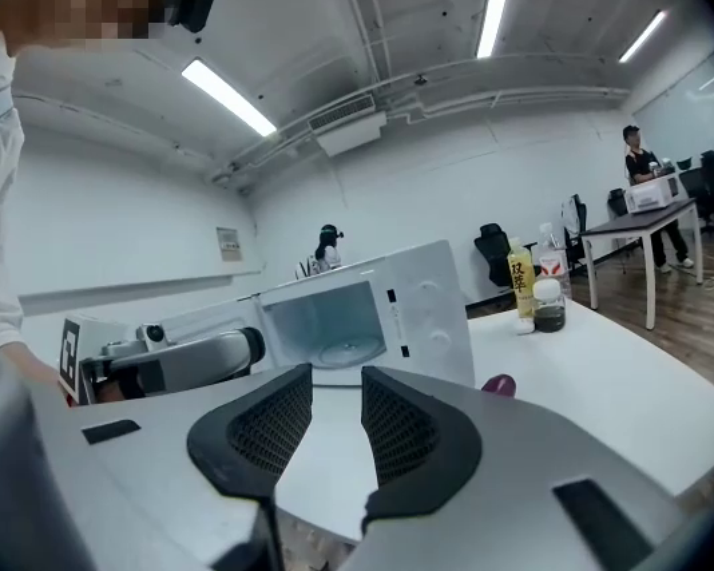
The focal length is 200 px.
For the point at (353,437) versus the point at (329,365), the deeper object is the point at (329,365).
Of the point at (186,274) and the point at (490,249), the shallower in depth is the point at (186,274).
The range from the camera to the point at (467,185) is 8.5 ft.
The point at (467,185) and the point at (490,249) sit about 3.2 ft from each other.
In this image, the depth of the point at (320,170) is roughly 9.5 ft.
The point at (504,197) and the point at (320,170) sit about 9.4 ft from each other.
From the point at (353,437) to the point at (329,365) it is 0.6 ft.
